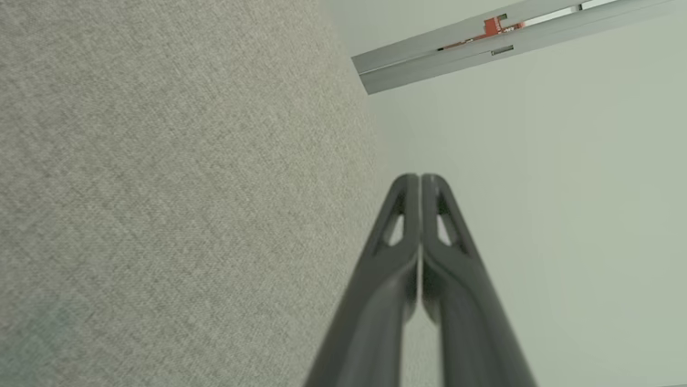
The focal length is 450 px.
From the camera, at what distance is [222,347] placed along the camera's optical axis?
202mm

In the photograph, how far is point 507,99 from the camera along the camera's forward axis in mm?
690

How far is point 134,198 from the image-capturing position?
0.178m

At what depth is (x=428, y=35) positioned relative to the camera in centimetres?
66.8

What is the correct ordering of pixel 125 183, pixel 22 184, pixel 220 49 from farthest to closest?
pixel 220 49 > pixel 125 183 > pixel 22 184

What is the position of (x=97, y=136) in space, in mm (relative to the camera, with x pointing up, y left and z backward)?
(21, 87, -169)

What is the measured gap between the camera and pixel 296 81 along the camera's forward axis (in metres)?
0.295

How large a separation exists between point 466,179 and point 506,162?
0.263 ft

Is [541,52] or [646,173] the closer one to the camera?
[541,52]

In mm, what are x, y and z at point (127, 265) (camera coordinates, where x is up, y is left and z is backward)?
(-25, 77, -172)

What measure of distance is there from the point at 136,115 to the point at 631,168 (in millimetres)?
772

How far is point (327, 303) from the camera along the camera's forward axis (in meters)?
0.274

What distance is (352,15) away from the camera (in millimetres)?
683

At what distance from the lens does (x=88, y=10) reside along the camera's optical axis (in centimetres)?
17.5

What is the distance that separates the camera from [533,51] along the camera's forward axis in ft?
2.094

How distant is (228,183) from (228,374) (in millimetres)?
85

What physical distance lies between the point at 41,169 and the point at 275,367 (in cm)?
13.4

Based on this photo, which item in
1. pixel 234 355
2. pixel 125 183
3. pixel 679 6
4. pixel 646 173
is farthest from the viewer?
pixel 646 173

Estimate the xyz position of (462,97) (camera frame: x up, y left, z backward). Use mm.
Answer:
(160, -196, -710)

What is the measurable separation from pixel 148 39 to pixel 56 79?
4.7 centimetres

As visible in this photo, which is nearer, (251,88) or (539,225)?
(251,88)

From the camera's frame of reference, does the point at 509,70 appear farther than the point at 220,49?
Yes

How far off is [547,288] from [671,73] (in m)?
0.492
